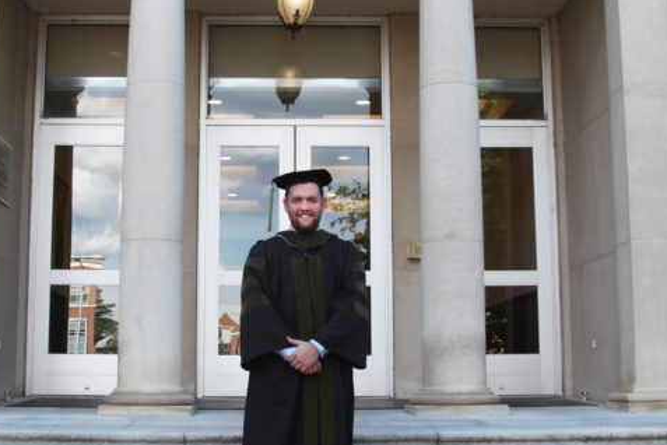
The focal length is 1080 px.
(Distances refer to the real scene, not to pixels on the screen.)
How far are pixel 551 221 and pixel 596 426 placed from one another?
360 cm

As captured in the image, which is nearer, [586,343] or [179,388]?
[179,388]

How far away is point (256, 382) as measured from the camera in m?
5.51

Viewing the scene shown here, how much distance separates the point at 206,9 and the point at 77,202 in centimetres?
226

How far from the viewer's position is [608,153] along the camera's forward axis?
29.7 ft

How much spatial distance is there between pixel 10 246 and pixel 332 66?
353 centimetres

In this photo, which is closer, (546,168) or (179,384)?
(179,384)

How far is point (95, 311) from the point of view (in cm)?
1023

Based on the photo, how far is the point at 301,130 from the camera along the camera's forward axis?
10438 millimetres

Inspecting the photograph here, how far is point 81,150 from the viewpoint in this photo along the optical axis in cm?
1036

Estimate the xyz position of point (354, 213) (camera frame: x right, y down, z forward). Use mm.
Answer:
(200, -92, 10425)

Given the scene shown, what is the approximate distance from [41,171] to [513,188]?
15.1 feet

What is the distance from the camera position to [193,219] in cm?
1021

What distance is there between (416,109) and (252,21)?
1851mm

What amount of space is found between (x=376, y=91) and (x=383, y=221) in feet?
4.27

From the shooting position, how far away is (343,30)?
35.0 ft

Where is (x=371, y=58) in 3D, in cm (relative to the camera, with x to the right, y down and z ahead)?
(37, -164, 1065)

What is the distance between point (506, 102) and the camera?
10.7 metres

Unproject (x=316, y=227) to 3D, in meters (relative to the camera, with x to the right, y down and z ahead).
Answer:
(-0.09, 0.02, 5.75)

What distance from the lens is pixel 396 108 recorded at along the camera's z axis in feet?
34.3

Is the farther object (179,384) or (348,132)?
(348,132)
